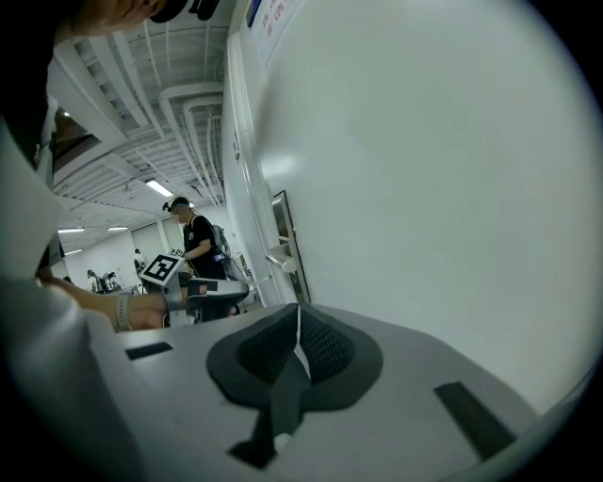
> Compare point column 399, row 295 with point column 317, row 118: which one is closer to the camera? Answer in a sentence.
That would be point column 399, row 295.
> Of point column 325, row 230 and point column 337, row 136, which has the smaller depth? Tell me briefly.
Point column 337, row 136.
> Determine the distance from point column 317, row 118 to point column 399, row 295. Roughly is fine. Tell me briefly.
Estimated: 23 centimeters.
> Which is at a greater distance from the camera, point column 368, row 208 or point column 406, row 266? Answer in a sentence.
Point column 368, row 208 is further.
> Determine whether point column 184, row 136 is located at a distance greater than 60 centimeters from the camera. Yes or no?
Yes
